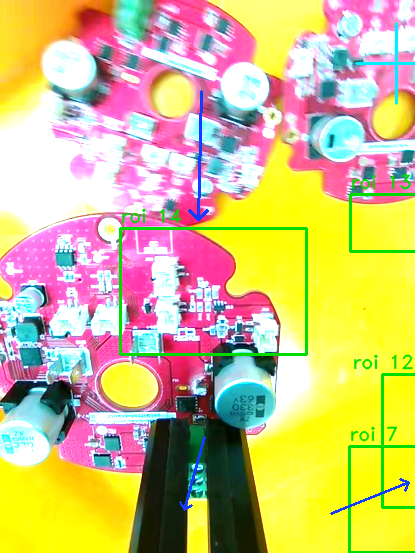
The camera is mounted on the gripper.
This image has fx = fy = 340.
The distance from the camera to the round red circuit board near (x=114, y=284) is 10 cm.
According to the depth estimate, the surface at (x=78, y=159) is 14 cm from the camera.
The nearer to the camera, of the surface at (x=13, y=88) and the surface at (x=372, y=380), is the surface at (x=13, y=88).
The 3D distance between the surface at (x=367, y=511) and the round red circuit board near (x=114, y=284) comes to 20 cm.
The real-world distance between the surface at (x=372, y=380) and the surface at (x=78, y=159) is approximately 19 cm.
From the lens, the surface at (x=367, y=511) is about 19 cm away.
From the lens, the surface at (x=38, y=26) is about 13 cm away.
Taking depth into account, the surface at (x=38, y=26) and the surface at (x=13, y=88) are 3 cm apart.
